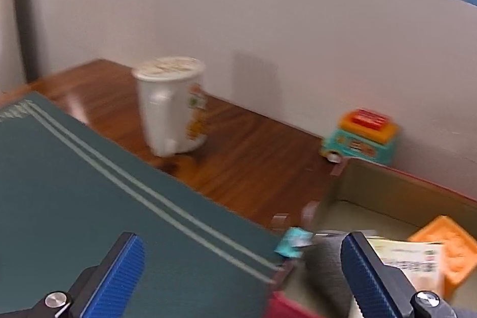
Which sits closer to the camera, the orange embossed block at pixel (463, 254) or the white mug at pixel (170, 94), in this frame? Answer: the orange embossed block
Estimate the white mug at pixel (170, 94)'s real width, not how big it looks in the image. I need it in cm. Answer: roughly 8.3 centimeters
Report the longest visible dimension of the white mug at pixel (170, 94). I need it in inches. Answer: roughly 4.8 inches
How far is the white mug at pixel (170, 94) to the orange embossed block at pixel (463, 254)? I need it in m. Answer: roughly 0.324 meters
